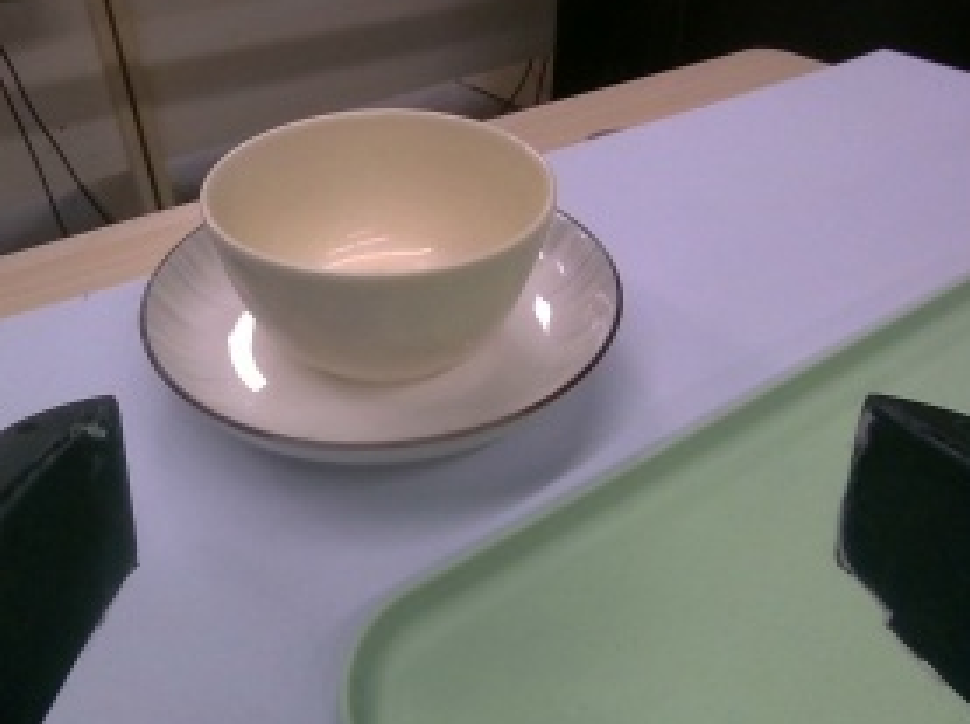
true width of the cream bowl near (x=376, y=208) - 10.1 cm
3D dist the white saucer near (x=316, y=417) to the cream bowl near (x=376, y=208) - 10.0 cm
